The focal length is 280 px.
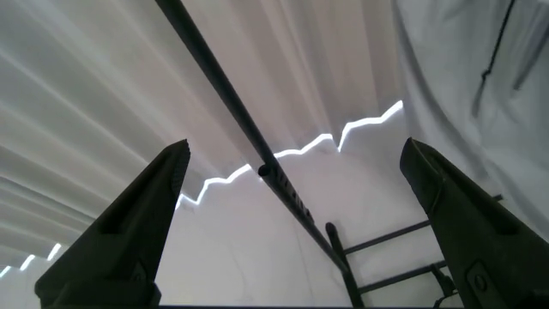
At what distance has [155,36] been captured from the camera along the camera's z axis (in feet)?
2.87

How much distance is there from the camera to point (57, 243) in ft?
5.28

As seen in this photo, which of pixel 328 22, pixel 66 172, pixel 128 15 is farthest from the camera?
pixel 66 172

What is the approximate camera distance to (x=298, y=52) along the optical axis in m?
1.03

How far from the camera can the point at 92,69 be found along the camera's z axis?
921 mm

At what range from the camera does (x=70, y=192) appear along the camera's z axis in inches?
51.77

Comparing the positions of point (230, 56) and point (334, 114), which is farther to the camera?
point (334, 114)

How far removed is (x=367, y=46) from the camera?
1.06 metres

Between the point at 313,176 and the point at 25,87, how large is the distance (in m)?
1.12

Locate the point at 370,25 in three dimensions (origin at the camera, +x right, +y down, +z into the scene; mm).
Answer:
(356, -471, 1001)

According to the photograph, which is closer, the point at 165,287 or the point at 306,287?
the point at 306,287

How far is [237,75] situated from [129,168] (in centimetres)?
66.5

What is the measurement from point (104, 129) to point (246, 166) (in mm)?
648

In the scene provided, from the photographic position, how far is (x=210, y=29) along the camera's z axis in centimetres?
91.7

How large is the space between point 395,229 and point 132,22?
1129mm

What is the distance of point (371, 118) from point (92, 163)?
1279 millimetres

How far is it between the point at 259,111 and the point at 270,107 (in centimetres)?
5.1

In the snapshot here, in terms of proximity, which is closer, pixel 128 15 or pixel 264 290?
pixel 128 15

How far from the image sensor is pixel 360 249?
1.05m

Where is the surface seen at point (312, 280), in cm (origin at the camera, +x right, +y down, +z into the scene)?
(15.6, 46.9, 105.2)

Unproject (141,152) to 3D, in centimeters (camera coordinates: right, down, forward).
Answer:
(-56.7, -1.6, 121.6)

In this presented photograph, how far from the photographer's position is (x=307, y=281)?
105.7 centimetres

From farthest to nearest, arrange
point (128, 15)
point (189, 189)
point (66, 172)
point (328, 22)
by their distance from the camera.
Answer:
1. point (189, 189)
2. point (66, 172)
3. point (328, 22)
4. point (128, 15)
